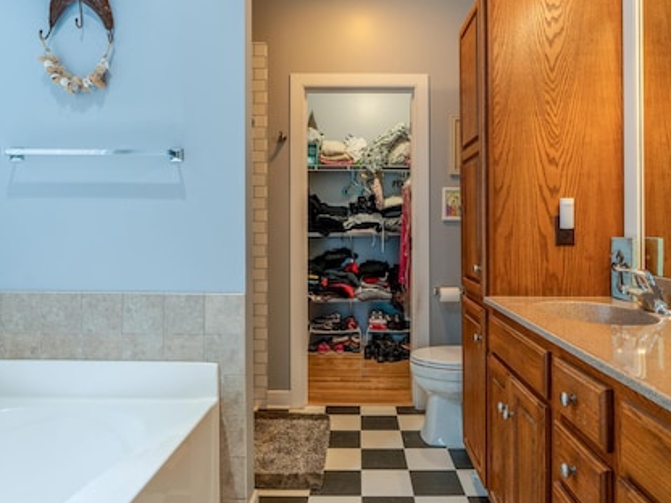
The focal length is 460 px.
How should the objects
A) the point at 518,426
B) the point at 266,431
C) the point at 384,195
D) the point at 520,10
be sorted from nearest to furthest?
the point at 518,426
the point at 520,10
the point at 266,431
the point at 384,195

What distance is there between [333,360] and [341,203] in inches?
51.0

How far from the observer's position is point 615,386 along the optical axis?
92 cm

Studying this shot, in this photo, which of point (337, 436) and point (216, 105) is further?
point (337, 436)

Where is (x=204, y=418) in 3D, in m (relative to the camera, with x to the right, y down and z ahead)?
(-0.44, 0.56, 1.57)

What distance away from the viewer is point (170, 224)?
174 centimetres

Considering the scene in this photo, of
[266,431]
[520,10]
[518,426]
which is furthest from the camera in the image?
[266,431]

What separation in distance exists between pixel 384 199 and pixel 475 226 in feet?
5.68

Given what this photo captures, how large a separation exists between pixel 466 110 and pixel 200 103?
1159 mm

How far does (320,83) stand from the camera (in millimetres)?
2784

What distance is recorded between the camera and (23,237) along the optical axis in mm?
1790

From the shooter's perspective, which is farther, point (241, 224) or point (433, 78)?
point (433, 78)

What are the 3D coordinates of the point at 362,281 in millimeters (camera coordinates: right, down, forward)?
(222, 233, 3671)

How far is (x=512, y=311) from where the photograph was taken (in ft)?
4.88

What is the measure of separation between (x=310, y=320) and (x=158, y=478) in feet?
8.52

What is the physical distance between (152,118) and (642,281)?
1823 millimetres

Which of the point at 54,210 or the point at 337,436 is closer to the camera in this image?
the point at 54,210

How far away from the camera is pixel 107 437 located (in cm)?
155

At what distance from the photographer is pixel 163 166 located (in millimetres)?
1735

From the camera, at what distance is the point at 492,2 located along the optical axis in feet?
5.60

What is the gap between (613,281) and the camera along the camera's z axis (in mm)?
1698

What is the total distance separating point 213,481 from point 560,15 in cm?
216

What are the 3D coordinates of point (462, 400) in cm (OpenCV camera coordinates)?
(63, 73, 226)
